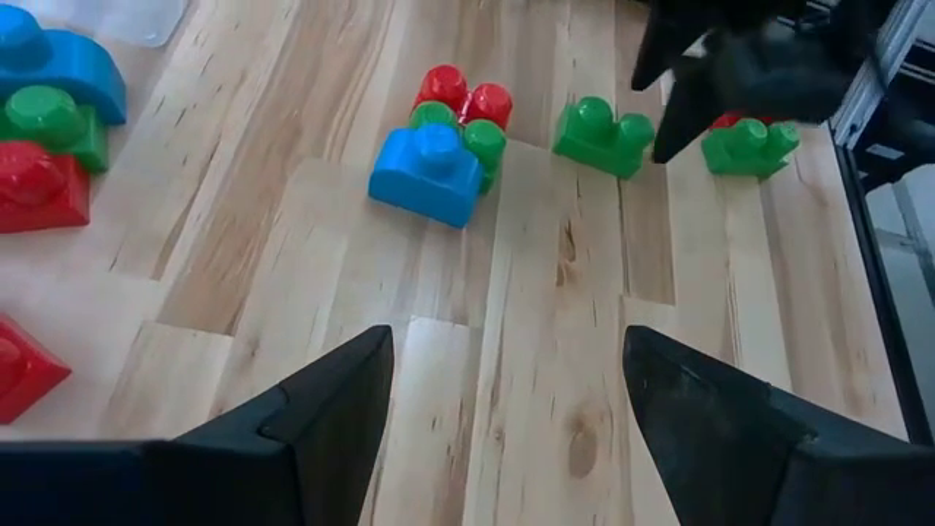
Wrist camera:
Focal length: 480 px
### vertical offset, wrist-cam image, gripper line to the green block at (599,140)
2.5 cm up

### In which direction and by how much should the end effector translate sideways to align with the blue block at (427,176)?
3.5 cm to the left

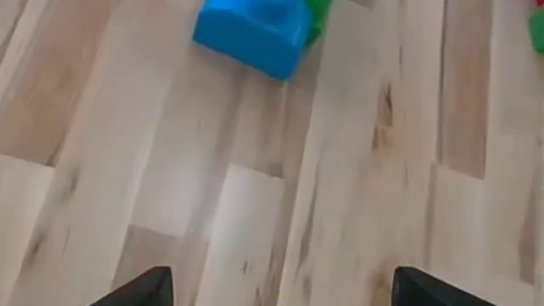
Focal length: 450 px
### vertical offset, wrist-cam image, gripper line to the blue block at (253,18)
7.0 cm up

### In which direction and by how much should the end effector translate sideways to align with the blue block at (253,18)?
0.7 cm to the left

